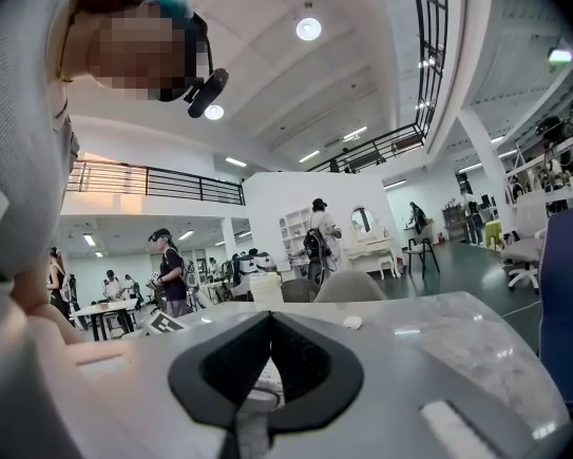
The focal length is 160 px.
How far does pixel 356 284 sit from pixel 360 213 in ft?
9.540

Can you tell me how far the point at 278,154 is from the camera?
762.9 centimetres

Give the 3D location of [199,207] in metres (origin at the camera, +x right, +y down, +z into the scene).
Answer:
(-2.229, -0.589, 3.775)

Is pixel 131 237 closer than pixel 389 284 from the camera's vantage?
No

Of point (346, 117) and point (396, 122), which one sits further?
point (346, 117)

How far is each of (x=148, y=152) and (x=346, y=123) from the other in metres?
7.503

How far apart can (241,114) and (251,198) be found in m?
3.260

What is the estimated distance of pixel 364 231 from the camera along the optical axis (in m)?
3.068

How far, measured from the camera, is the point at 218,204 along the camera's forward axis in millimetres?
4286

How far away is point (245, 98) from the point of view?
4.354 metres

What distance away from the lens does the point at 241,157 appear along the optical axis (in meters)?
5.736

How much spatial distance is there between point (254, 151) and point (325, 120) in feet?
10.705

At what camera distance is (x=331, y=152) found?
25.443 feet

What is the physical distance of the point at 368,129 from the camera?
253.08 inches

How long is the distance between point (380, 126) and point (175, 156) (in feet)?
27.350

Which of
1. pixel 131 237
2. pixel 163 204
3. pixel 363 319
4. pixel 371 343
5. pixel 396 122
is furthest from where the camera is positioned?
pixel 396 122

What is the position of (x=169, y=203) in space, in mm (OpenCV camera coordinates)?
(-2686, -632, 3121)

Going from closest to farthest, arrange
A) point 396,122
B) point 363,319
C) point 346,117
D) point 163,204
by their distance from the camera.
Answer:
point 363,319, point 163,204, point 396,122, point 346,117

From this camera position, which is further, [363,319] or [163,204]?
[163,204]

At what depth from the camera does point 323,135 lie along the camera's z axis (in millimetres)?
6849

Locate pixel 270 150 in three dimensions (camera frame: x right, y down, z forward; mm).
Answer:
(-712, -3780, 7170)

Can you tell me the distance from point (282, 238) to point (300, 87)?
504.2 centimetres

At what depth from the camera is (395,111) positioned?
4.384 metres
